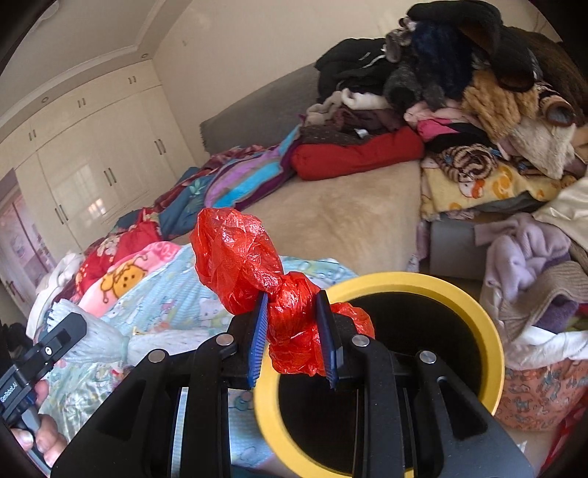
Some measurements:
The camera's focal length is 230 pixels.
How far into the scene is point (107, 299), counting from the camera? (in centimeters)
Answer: ~55.3 centimeters
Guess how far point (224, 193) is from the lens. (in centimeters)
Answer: ~81.5 centimeters
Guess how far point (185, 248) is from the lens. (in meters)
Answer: ~0.686 meters
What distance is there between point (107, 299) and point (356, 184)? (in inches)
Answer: ~35.9 inches
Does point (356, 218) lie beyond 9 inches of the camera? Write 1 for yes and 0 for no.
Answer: 1
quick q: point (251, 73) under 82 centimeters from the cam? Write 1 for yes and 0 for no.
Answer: 0
